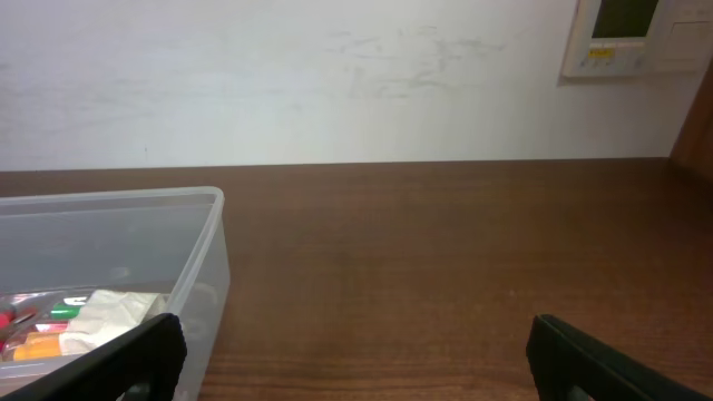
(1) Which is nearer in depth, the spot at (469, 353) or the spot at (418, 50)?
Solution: the spot at (469, 353)
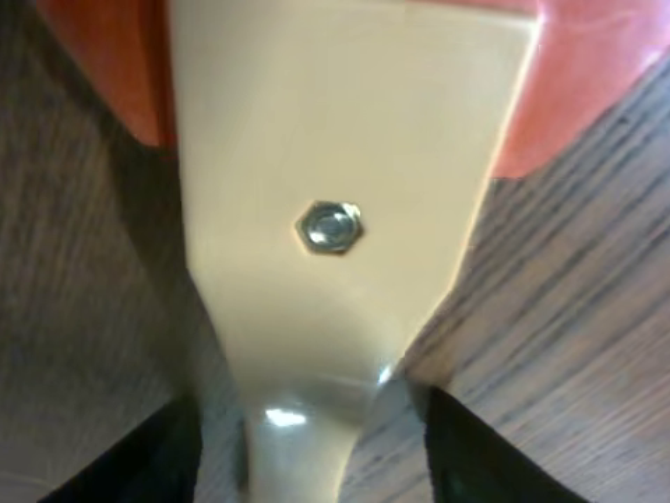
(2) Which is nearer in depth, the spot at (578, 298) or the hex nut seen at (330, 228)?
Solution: the hex nut seen at (330, 228)
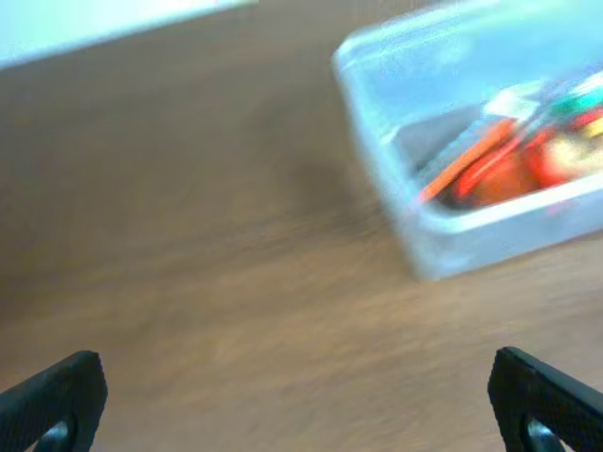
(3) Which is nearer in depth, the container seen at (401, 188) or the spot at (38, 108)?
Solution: the container seen at (401, 188)
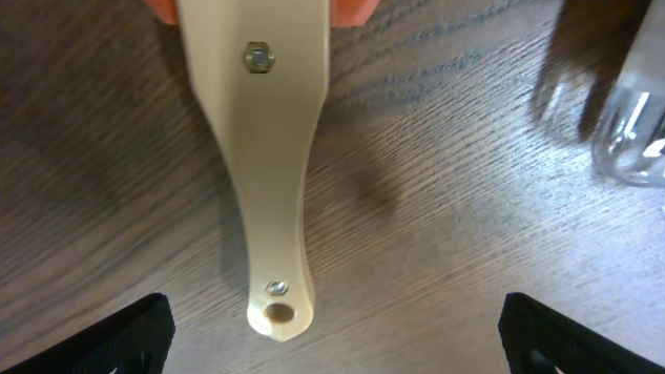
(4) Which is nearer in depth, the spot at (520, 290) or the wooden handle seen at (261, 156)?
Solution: the wooden handle seen at (261, 156)
